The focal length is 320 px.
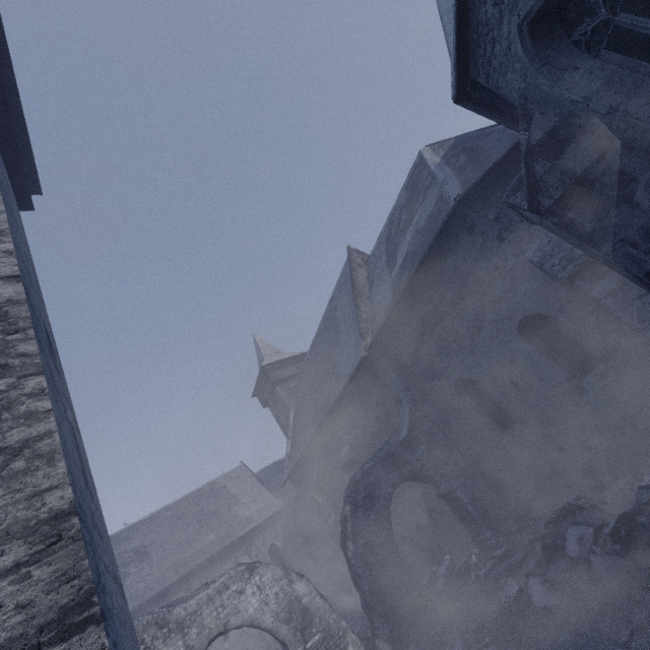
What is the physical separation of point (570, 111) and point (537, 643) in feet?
25.5

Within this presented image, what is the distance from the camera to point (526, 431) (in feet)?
30.0

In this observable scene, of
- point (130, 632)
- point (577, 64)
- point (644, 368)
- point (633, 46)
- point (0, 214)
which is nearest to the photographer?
point (130, 632)

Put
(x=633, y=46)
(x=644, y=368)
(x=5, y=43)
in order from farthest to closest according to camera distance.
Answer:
(x=5, y=43), (x=644, y=368), (x=633, y=46)

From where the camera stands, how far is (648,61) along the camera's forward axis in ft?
13.5

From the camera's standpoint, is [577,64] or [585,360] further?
[585,360]

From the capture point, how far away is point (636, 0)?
12.6 ft

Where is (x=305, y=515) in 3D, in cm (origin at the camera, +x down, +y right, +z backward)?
(1173, -122, -2002)

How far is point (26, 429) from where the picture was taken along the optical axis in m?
2.30

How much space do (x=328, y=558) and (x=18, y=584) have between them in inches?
829

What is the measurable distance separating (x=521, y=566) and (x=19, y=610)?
26.8 feet

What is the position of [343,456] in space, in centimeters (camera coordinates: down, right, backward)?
(573, 82, -1416)

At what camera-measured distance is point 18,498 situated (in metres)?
2.03

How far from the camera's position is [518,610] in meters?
5.84

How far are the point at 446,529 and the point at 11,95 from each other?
18.4 metres

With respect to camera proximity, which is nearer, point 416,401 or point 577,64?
point 577,64

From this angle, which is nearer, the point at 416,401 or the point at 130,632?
the point at 130,632

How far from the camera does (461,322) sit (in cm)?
989

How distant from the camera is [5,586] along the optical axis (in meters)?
1.77

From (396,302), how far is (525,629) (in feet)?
26.4

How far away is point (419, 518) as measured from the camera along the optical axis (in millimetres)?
12719

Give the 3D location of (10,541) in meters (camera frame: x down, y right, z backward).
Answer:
(1.26, -1.83, -1.89)

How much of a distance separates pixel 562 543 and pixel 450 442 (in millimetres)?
4802
